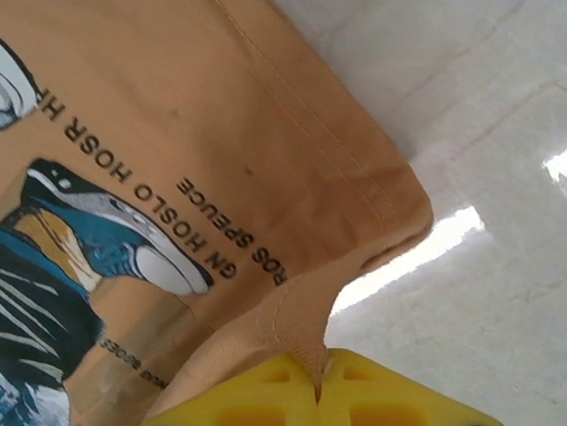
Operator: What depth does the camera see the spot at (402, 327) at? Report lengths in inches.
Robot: 7.5 inches
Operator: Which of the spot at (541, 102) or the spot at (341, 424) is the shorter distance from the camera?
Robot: the spot at (341, 424)
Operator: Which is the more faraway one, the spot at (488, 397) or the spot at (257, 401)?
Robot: the spot at (488, 397)
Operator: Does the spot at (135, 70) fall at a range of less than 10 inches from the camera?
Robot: yes
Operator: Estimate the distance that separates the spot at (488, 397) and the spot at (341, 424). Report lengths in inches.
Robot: 6.6 inches
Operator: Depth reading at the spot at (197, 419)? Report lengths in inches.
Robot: 2.6 inches
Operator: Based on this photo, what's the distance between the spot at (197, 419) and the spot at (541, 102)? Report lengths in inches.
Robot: 5.3 inches
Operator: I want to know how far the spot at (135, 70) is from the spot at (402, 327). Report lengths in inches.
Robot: 5.5 inches
